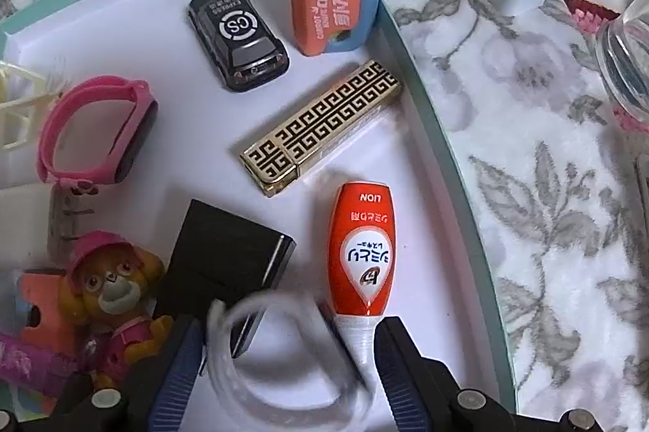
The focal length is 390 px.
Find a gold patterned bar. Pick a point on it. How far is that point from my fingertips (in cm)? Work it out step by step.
Where the fingertips would meet: at (287, 328), depth ≈ 12.9 cm
Gold patterned bar: at (275, 160), depth ≈ 16.2 cm
Forward = object depth - fingertip depth = 16.2 - 12.9 = 3.3 cm
Right of the fingertips ≈ -0.5 cm
Down from the fingertips ≈ -6.1 cm
Total distance = √(forward² + right² + down²) = √(3.3² + (-0.5)² + (-6.1)²) = 7.0 cm
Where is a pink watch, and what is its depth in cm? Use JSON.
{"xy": [105, 88], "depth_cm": 17.2}
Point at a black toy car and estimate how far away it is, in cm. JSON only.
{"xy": [243, 48], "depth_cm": 16.5}
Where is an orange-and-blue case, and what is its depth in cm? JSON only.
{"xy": [332, 7], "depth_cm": 15.8}
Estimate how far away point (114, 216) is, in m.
0.180
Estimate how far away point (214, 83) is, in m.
0.191
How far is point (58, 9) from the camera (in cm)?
20.0
